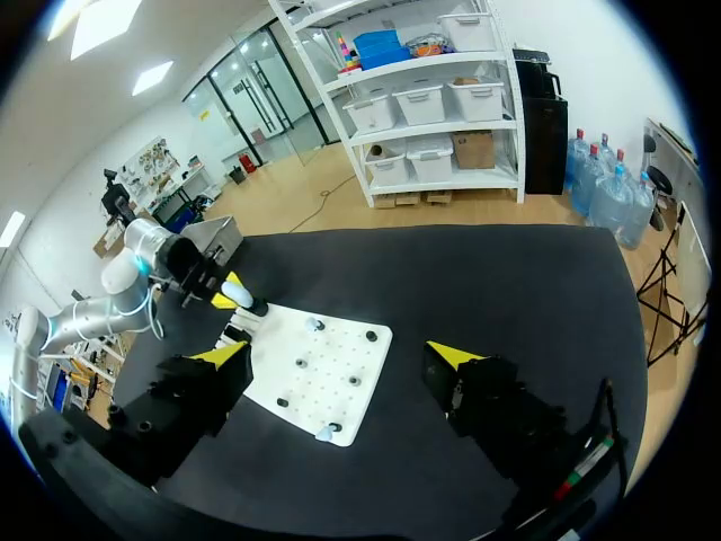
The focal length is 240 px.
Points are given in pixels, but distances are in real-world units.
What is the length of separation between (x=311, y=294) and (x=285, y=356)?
11.3cm

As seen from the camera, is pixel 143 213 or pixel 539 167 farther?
pixel 143 213

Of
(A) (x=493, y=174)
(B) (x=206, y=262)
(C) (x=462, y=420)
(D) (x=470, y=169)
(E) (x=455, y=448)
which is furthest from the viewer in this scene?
(D) (x=470, y=169)

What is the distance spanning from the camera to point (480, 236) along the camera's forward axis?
1.091 ft

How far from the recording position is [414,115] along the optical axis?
3.833 feet

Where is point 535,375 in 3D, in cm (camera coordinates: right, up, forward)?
(20.6, -12.3, 17.5)

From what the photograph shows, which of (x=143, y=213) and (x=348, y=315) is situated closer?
(x=348, y=315)

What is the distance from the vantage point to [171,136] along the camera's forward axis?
10.292 ft

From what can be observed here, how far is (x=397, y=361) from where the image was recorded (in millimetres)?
261

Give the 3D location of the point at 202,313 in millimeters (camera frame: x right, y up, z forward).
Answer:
(-332, -117, 471)

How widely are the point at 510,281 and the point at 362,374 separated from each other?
228 mm

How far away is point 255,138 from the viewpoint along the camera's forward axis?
3.762m

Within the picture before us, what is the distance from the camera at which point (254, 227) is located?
2464 millimetres

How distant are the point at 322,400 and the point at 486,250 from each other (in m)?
0.304

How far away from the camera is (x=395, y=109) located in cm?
128.4

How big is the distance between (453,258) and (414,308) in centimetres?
9.9

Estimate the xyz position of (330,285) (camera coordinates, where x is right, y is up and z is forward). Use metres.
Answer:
(-0.025, -0.036, 0.384)

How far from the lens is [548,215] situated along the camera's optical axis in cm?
109.7

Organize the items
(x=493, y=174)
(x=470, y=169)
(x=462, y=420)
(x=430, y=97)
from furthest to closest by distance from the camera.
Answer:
1. (x=470, y=169)
2. (x=493, y=174)
3. (x=430, y=97)
4. (x=462, y=420)

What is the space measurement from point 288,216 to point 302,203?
0.213 metres

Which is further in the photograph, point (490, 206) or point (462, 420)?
point (490, 206)

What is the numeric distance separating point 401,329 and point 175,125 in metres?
5.201

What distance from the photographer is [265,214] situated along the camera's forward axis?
2.568 metres
